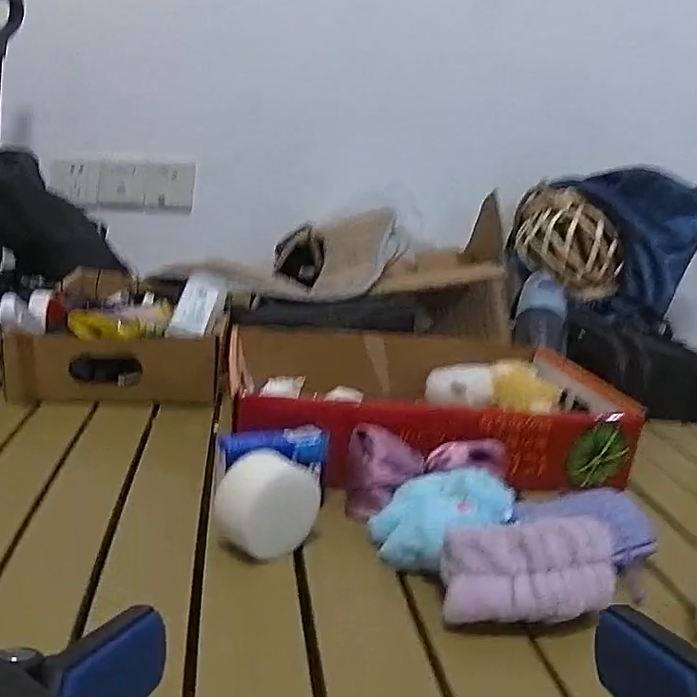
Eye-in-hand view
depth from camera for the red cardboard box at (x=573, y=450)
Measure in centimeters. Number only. 54.7
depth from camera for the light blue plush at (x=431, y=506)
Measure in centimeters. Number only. 41.9
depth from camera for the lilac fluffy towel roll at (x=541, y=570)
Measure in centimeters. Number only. 36.7
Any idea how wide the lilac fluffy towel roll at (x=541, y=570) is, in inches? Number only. 2.1
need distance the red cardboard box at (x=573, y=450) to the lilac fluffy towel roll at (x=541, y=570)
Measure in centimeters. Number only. 20.1
